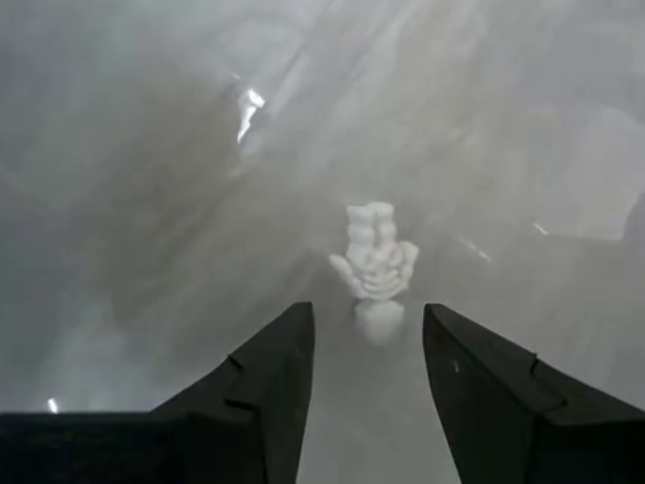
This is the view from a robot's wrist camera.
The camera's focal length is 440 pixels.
Can you see a whitish skeleton-hand trinket?

yes

Quick one: depth of the spot at pixel (426,214)? I need it in inches. Just the number.

4.6

If you stretched a string from the spot at pixel (335,117) straight to the spot at pixel (153,370), how long would it be? I need it in inches. Just the number.

2.8

